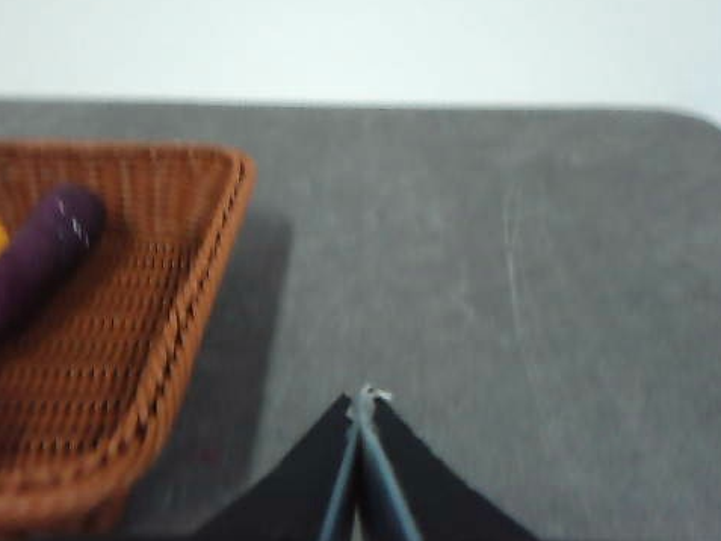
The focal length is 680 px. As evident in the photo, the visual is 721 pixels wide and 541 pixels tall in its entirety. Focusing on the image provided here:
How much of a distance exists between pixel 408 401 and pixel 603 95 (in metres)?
0.538

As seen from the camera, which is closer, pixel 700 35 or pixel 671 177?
pixel 671 177

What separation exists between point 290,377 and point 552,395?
130 mm

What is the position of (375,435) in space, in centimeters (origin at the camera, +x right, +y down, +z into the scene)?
(0.2, 2.6, 10.8)

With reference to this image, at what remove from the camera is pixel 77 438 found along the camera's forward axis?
28.7 cm

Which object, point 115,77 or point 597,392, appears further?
point 115,77

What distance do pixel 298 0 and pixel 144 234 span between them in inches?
13.60

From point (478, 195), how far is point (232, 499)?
1.100 ft

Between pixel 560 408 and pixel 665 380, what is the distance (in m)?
0.065

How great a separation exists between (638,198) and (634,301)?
0.159 m

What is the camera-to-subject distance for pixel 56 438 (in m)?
0.287

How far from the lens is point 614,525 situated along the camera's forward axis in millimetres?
270

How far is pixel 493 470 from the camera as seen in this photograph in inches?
11.47

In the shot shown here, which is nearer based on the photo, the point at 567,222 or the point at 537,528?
the point at 537,528

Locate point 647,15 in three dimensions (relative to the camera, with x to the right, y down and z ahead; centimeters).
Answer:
(28.9, -25.7, 69.0)

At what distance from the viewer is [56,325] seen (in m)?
0.354

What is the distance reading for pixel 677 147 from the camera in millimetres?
652

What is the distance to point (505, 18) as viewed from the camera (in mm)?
686

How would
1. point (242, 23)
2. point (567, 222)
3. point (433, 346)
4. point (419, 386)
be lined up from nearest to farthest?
point (419, 386) < point (433, 346) < point (567, 222) < point (242, 23)

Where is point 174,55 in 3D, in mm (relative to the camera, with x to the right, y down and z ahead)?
(-187, -217, 692)

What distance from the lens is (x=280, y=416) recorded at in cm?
31.5

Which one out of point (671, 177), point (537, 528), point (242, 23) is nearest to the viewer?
point (537, 528)

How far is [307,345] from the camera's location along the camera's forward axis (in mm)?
362
